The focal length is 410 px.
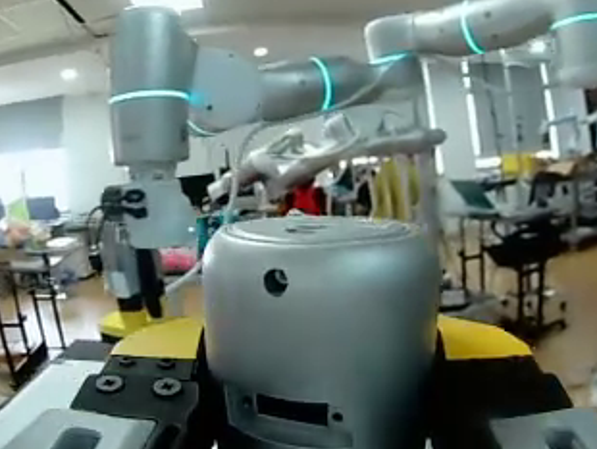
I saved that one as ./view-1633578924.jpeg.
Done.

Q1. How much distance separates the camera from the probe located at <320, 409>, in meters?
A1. 0.07 m

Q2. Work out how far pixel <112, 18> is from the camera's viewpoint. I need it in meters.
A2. 3.12 m

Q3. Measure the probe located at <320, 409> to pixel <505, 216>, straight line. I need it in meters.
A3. 2.20 m

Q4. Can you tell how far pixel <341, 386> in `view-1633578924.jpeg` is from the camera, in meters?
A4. 0.07 m

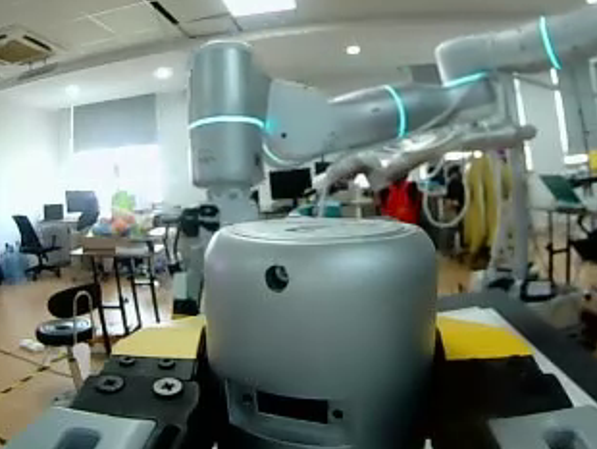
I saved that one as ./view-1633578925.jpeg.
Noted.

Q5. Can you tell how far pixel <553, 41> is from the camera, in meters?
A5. 0.56 m

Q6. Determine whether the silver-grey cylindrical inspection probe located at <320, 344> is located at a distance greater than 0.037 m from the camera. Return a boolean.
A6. true

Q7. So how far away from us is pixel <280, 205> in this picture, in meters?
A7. 4.75 m

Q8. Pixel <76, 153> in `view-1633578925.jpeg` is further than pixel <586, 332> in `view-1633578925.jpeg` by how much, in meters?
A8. 3.16 m

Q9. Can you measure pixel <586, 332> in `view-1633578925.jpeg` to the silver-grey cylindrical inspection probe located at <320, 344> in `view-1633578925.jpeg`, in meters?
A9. 2.49 m

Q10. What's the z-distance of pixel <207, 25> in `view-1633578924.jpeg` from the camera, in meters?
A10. 3.60 m

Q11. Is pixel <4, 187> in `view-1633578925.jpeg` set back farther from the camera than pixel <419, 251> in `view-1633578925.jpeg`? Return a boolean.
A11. true

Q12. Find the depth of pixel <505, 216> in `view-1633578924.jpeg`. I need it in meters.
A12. 1.98 m

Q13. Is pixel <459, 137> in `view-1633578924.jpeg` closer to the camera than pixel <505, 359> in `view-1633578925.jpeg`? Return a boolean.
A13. false

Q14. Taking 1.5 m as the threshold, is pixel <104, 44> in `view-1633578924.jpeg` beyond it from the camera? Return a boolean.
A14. true

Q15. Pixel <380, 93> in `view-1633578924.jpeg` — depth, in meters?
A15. 0.70 m

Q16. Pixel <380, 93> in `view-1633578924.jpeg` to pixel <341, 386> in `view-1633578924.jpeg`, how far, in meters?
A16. 0.69 m

